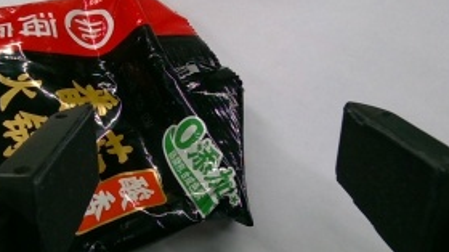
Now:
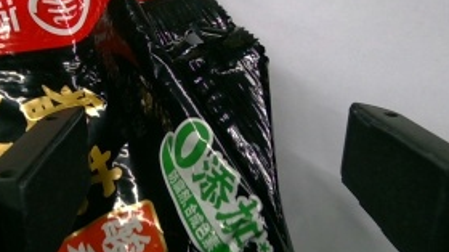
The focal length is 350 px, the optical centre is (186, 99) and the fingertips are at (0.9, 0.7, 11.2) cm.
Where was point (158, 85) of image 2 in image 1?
[165, 93]
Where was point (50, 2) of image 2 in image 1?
[80, 22]
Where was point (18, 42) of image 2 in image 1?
[55, 46]
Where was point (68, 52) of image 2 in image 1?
[93, 60]
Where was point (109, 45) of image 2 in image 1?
[127, 62]
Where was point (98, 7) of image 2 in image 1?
[121, 33]
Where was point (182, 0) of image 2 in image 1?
[184, 42]
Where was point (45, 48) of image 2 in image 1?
[75, 55]
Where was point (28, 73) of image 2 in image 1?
[61, 69]
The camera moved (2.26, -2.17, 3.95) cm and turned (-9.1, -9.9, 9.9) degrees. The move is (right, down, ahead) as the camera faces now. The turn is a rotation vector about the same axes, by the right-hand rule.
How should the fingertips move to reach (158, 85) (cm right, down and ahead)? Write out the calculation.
In image 1: (165, 93)
Lens distortion: small
Corrected for the turn = (165, 93) rotated by (9.1, 9.9, -9.9) degrees = (220, 35)
Shift in x = 220 - 158 = 62 px
Pixels from centre = 220 - 186 = 34 px
Depth = (focal length * move right - pixels from centre * move ahead) / shift = (350 * 2.26 - 34 * 3.95) / 62 = (791 - 134.3) / 62 = 656.7 / 62 = 10.6 cm
Right of the camera = (x - centre x) * depth / focal length = (158 - 186) * 10.6 / 350 = -0.8 cm
Down from the camera = (y - centre y) * depth / focal length = (85 - 99) * 10.6 / 350 = -0.4 cm
Offset = (right, down, depth) - fingertips = (-0.8, -0.4, 10.6) - (0.9, 0.7, 11.2) = (-1.7, -1.1, -0.6) cm
Between the fingers? maybe
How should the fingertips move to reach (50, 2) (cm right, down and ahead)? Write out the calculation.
In image 1: (80, 22)
Lens distortion: small
Corrected for the turn = (80, 22) rotated by (9.1, 9.9, -9.9) degrees = (124, -20)
Shift in x = 124 - 50 = 74 px
Pixels from centre = 124 - 186 = -62 px
Depth = (focal length * move right - pixels from centre * move ahead) / shift = (350 * 2.26 - (-62) * 3.95) / 74 = (791 - (-244.9)) / 74 = 1035.9 / 74 = 14.0 cm
Right of the camera = (x - centre x) * depth / focal length = (50 - 186) * 14.0 / 350 = -5.4 cm
Down from the camera = (y - centre y) * depth / focal length = (2 - 99) * 14.0 / 350 = -3.9 cm
Offset = (right, down, depth) - fingertips = (-5.4, -3.9, 14.0) - (0.9, 0.7, 11.2) = (-6.3, -4.6, 2.8) cm
Between the fingers? no
